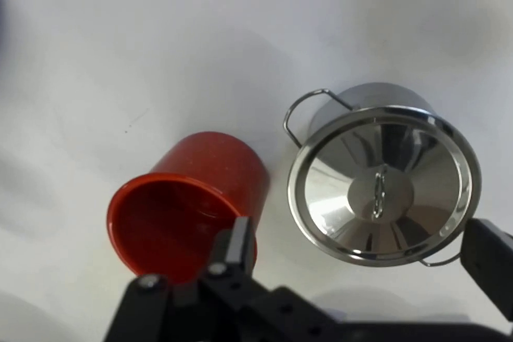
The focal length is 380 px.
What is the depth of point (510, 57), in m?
0.226
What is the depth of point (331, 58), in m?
0.241
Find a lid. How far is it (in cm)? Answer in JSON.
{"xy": [384, 174], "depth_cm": 20.2}
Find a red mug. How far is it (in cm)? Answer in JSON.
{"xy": [193, 180], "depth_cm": 20.6}
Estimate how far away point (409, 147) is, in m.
0.192
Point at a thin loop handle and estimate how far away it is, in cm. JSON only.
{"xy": [315, 92], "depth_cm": 25.3}
